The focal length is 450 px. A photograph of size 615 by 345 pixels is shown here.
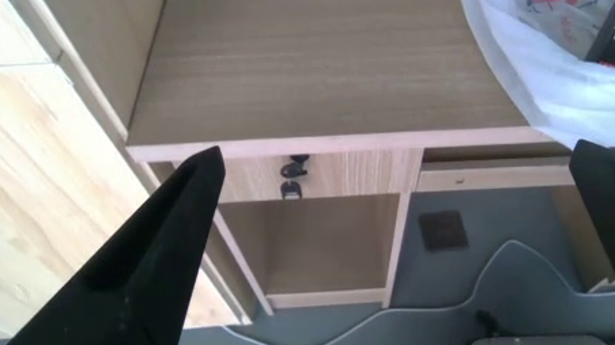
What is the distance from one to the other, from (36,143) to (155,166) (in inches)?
4.34

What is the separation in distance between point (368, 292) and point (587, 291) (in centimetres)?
53.9

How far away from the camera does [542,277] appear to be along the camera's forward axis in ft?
3.452

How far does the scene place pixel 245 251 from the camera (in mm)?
785

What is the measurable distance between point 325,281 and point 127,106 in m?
0.635

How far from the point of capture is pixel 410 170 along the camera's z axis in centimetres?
53.3

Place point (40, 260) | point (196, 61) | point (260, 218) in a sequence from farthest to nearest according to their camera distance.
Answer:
point (260, 218), point (40, 260), point (196, 61)

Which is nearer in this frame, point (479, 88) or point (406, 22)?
point (479, 88)

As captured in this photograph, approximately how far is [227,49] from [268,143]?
0.497ft

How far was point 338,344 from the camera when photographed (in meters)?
1.007

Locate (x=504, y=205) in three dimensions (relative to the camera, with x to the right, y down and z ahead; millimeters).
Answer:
(544, 92, 1180)

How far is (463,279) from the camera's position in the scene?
1.068 metres

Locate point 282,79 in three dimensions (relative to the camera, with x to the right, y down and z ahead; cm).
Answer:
(-2.6, -10.4, 50.4)

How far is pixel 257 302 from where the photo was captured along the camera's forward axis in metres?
1.044

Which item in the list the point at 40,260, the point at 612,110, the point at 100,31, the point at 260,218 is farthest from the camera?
the point at 260,218

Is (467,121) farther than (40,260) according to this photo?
No

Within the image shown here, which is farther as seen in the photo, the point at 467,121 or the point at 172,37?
the point at 172,37

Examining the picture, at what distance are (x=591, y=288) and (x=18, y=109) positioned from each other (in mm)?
1135

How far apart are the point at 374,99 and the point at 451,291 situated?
29.11 inches

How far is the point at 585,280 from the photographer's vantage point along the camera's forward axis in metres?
1.002

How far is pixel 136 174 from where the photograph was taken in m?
0.500

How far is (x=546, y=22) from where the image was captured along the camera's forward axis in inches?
20.94

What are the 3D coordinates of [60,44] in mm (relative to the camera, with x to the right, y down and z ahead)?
(-196, -103, 379)
